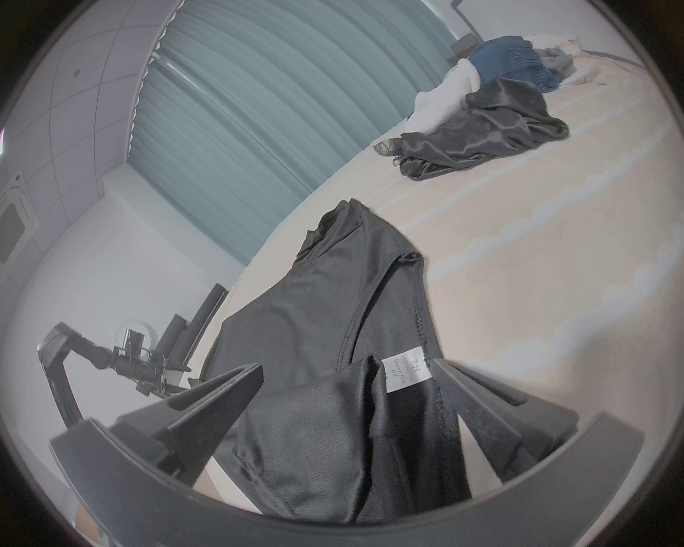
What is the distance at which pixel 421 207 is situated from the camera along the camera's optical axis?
0.193 meters

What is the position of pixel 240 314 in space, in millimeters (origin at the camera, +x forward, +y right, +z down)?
(459, -275, 112)

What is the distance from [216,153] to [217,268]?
1.481 meters

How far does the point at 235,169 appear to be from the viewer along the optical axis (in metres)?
1.529

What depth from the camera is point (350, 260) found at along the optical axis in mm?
226

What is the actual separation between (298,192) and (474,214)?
1748mm

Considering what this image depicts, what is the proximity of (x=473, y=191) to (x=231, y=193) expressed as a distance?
2219 millimetres

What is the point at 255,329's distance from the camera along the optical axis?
0.998 feet

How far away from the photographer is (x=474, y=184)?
15.1 cm

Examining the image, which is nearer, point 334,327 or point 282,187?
point 334,327

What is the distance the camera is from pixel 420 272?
134 millimetres

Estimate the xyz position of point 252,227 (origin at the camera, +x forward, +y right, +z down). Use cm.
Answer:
(204.0, -105.5, -54.1)

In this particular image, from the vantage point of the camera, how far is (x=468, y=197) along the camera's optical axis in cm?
14.8

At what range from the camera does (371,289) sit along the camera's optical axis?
159 mm

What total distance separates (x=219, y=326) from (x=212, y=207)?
193.8 centimetres

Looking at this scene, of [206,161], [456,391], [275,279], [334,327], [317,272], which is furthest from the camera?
[206,161]

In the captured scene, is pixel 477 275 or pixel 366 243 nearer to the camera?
pixel 477 275

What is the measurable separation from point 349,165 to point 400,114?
2.273 ft

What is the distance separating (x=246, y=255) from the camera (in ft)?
7.948

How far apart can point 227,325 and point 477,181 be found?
2.145ft

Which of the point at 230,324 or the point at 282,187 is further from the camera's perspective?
the point at 282,187

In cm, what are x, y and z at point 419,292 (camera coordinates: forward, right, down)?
(12.4, 5.5, 1.4)

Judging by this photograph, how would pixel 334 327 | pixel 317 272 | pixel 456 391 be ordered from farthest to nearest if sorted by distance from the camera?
pixel 317 272
pixel 334 327
pixel 456 391
